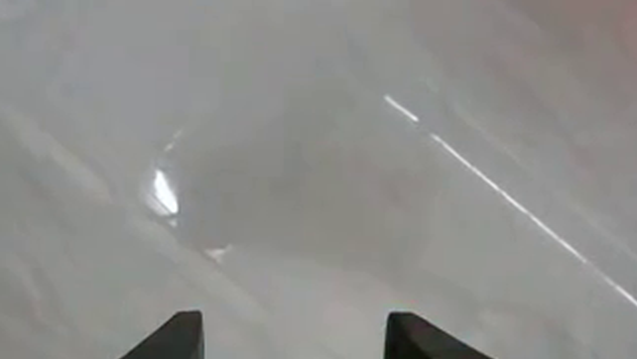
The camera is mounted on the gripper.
[request] Could you work out the distance between point (360, 159) and point (104, 88), in cm?
[reply] 10.4 cm
[request] Range to point (368, 121), in cm?
[reply] 25.6 cm
[request] Compute the norm of the vector from point (473, 157) to point (550, 66). Give it in cm.
[reply] 4.4 cm
[request] Check: point (114, 82) nearer than 60 cm to camera? True or false?
[reply] true
[request] From where this photo was taken, how far away is point (473, 157), in cm?
[reply] 25.8 cm
[request] Camera distance of point (503, 235), in cm?
[reply] 26.1 cm
